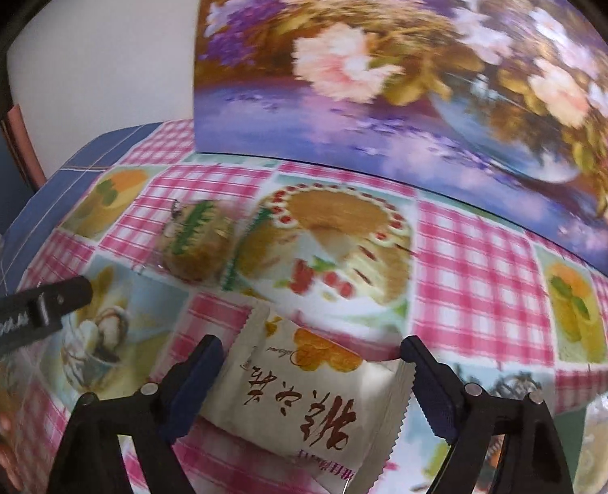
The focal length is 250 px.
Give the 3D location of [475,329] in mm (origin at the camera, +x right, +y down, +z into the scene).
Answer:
(99, 45, 113)

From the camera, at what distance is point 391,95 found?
161mm

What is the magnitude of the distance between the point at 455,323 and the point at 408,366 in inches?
2.07

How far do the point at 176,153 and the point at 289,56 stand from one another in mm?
170

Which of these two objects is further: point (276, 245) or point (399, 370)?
point (276, 245)

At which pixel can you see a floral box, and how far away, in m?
[385, 104], 0.166 m

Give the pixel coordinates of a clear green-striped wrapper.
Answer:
[195, 242]

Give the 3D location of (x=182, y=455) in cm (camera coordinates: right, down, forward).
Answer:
(-5.9, 9.6, 7.5)

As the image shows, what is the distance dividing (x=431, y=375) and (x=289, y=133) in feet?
0.68

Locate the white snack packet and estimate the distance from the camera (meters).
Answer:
(304,404), 0.083 meters

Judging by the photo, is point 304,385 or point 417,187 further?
point 417,187

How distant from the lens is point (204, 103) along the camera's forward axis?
20.9 cm

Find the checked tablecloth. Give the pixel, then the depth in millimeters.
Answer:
(482, 274), 137 millimeters

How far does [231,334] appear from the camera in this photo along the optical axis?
0.12 metres

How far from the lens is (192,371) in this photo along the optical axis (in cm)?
7.5

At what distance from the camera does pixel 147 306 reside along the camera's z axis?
0.13 metres

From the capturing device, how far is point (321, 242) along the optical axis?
15.5 cm

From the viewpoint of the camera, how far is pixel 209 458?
7.6cm

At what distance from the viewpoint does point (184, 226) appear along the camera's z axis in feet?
0.45

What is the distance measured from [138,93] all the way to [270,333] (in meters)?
0.49

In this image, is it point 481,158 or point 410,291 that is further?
point 481,158
